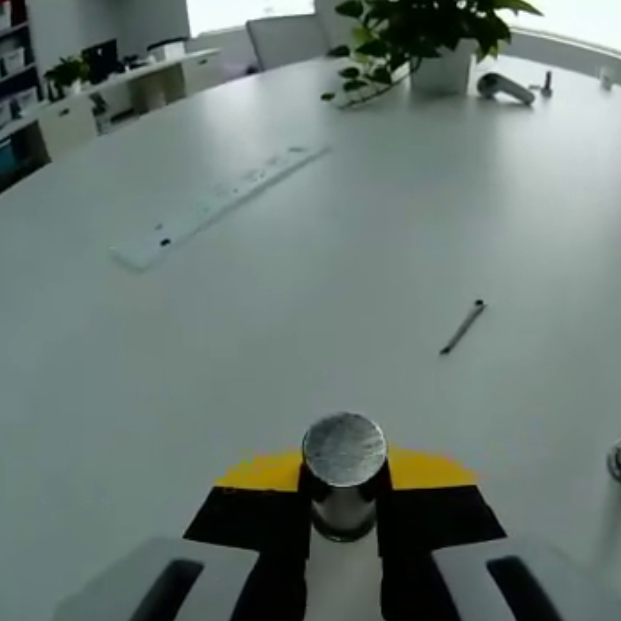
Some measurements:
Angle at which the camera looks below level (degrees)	45
